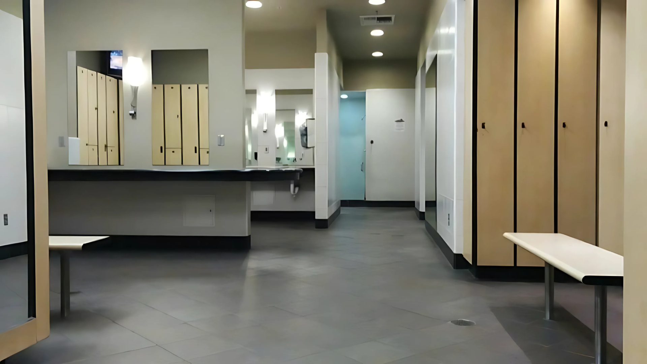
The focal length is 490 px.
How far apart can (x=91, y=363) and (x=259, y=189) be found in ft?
22.8

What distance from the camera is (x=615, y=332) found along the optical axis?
9.91ft

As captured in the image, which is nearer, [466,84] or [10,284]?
[10,284]

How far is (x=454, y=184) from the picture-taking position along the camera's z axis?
4957 mm

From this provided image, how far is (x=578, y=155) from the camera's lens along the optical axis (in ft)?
14.1

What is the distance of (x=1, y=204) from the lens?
2.37 meters

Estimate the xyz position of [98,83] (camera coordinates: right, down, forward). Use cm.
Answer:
(-276, -121, 601)

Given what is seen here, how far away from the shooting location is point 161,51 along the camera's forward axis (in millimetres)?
5969

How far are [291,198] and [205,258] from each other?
4040 mm

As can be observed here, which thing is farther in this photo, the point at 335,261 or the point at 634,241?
the point at 335,261

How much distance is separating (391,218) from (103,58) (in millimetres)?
5772

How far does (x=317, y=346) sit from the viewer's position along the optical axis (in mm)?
2754

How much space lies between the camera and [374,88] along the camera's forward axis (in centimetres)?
1155

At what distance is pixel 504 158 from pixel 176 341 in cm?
311

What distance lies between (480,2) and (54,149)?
518 centimetres

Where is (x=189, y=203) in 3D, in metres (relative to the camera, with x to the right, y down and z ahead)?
(-1.65, 0.26, 6.02)

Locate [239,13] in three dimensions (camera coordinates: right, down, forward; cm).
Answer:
(-100, -202, 587)

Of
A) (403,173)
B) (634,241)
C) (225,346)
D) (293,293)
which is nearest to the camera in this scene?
(634,241)

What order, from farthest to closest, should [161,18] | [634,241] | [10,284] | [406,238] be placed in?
[406,238]
[161,18]
[10,284]
[634,241]

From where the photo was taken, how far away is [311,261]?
527 cm

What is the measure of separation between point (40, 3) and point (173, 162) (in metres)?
3.76

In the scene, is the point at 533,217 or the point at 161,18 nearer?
the point at 533,217

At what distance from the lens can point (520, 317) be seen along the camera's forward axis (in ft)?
10.8
